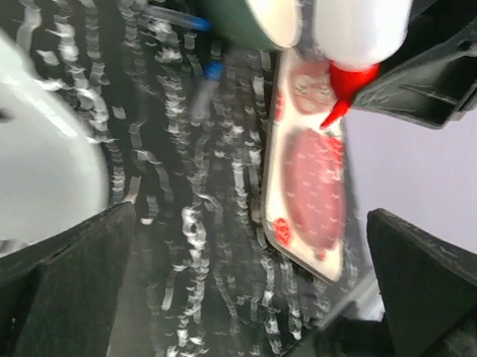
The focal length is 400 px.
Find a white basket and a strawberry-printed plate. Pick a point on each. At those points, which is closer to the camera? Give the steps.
White basket: pixel (17, 168), depth ≈ 17.5 cm
Strawberry-printed plate: pixel (303, 194), depth ≈ 59.7 cm
Comparison: 17.5 < 59.7
Closer to the camera: white basket
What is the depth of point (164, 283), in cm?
34.9
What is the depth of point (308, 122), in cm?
69.1
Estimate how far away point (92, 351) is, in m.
0.110
